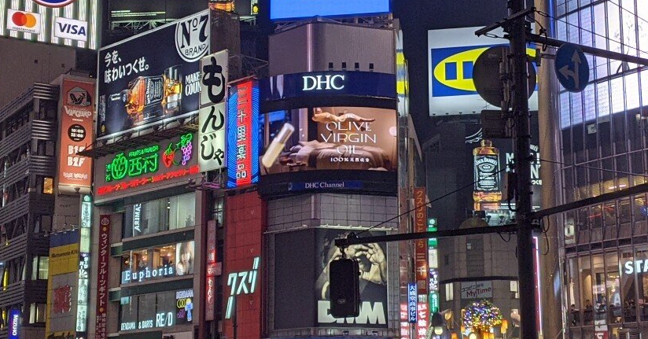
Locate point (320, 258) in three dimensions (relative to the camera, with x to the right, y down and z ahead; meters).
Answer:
(-0.21, 5.56, 73.10)

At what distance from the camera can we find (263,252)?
74654 mm

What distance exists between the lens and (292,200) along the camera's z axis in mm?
74742

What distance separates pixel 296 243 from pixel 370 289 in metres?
5.59

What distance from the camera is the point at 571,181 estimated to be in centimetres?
7163

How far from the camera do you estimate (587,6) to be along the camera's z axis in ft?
230

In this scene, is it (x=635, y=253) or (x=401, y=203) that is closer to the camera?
(x=635, y=253)

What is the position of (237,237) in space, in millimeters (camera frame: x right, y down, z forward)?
(-5612, 4402, 76214)

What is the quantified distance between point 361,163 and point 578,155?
1346 cm

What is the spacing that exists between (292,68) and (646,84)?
2415 centimetres

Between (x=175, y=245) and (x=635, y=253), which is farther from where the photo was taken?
(x=175, y=245)

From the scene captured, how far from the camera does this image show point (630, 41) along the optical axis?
66.6m

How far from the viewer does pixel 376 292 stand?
72.9 meters

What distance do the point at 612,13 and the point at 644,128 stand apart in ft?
23.8

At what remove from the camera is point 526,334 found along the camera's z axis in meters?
14.0

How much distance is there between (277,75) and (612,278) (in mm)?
25243

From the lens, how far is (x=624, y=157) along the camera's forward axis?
221ft

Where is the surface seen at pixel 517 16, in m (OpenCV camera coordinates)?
(2.36, -1.86, 14.06)

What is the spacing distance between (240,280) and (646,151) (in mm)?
26854

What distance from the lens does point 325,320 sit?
72.2 m
